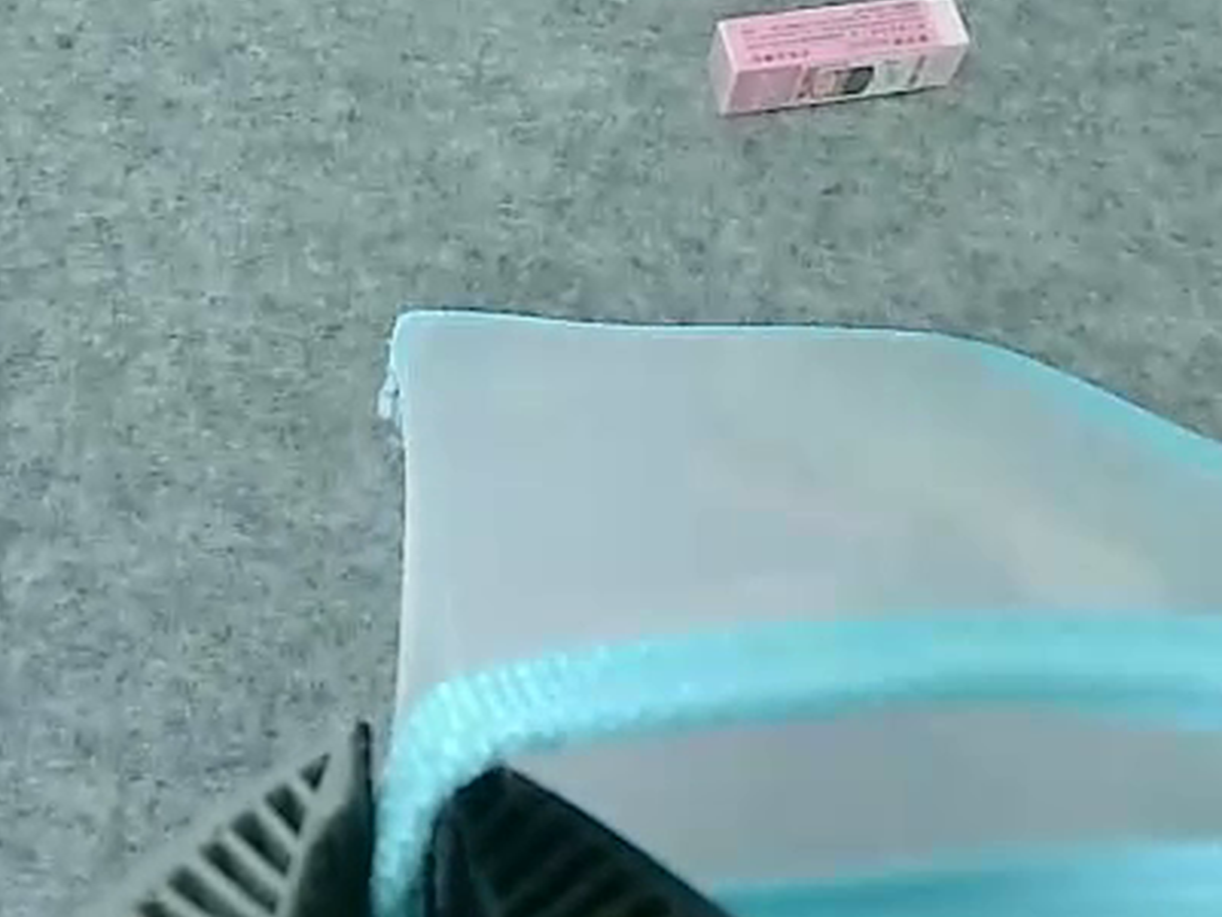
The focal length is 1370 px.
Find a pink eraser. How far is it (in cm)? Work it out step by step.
Location: (839, 59)
Edges: (711, 69), (968, 39)
Size in pixels = √((968 - 711)² + (69 - 39)²) = 259 px
True size ≈ 5.7 cm
Depth = focal length × true size / size in pixels = 1370 × 5.7 / 259 = 30.2 cm
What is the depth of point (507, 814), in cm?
11.4
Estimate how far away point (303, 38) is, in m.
0.31
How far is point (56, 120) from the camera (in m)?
0.30
